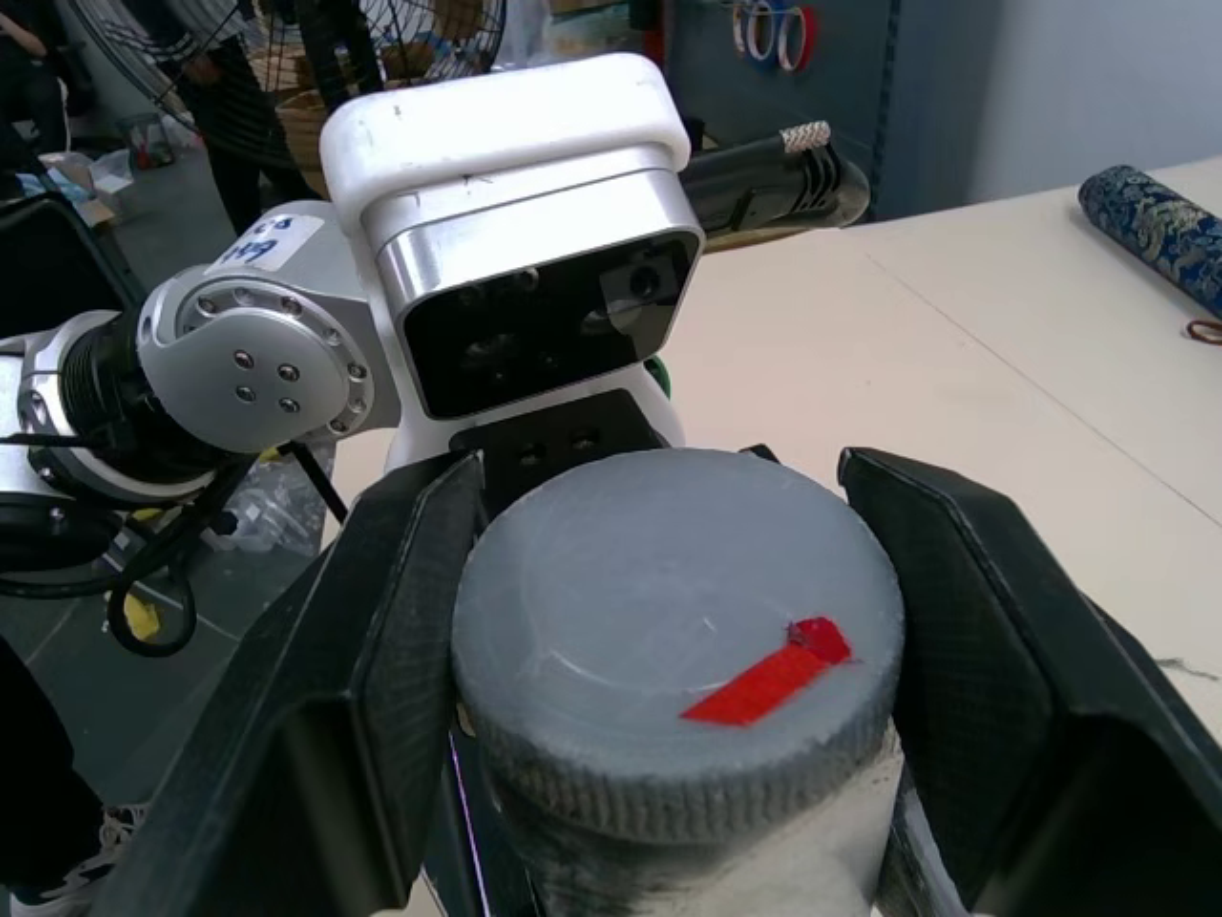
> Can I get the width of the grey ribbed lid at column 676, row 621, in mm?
Around 43 millimeters across.
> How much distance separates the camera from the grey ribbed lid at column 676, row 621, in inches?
The camera is 2.9 inches from the grey ribbed lid at column 676, row 621.
